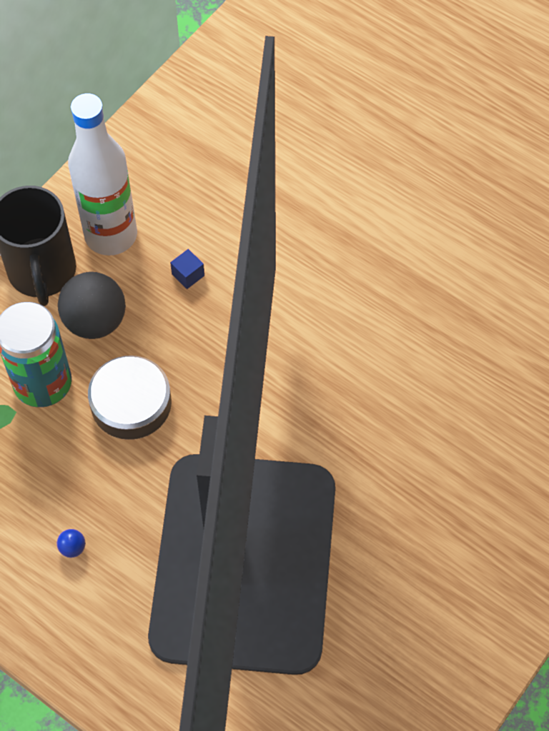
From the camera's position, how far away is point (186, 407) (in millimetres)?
1555

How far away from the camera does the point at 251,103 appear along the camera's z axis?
5.697ft

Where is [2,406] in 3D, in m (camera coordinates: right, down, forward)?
(-0.249, 0.038, 1.352)

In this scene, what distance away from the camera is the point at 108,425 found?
59.54 inches

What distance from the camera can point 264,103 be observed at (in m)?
1.184

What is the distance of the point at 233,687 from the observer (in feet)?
4.650

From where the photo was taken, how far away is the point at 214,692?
1.130 m

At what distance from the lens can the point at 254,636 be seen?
4.692ft

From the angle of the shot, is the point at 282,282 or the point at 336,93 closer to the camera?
the point at 282,282

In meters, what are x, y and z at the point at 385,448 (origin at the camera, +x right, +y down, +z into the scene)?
(0.115, 0.086, 1.532)

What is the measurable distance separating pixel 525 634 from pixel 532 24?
2.511 feet

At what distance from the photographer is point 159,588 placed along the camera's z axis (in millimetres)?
1453

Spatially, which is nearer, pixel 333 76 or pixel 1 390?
pixel 1 390

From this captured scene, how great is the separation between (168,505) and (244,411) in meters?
0.312

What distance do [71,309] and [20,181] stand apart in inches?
33.97

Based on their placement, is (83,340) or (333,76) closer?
(83,340)

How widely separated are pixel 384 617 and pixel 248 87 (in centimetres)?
66.5
